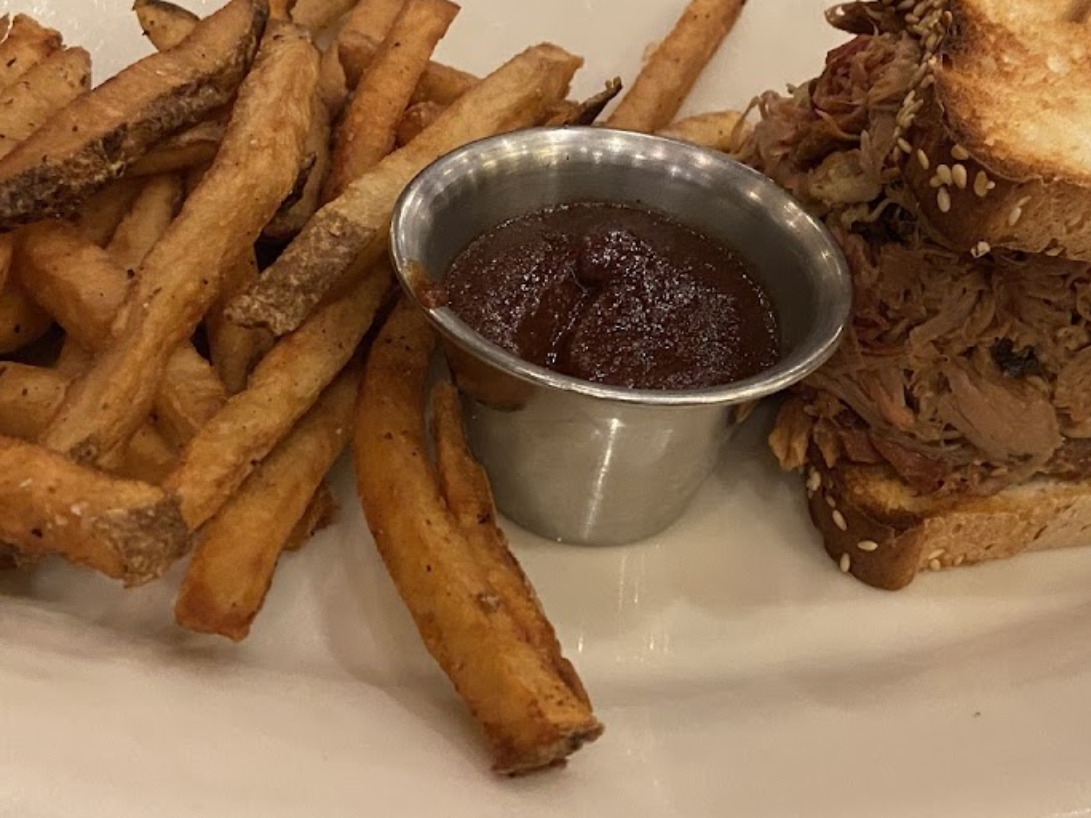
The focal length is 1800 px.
For this image, is the surface at [879, 328] less than 63 cm away from the camera?
Answer: yes
For this image, is the surface at [924, 561] less than 60 cm away from the camera?
Answer: yes
For this image, is the metal ramekin less than 11 cm away from the camera?
Answer: no
For this image, is the pulled pork sandwich less than 40 cm away from the camera?
Answer: yes
For this image, is the surface at [1016, 427] less than 50 cm away from the camera?
Answer: yes
For this image, is the surface at [189, 253] less than 10 cm away from the camera?
Answer: no
The metal ramekin at [588, 422] from the pulled pork sandwich at [1039, 224], distance? I need it in centimetres. Tell me briefly.
Answer: Straight line: 7.1 cm.
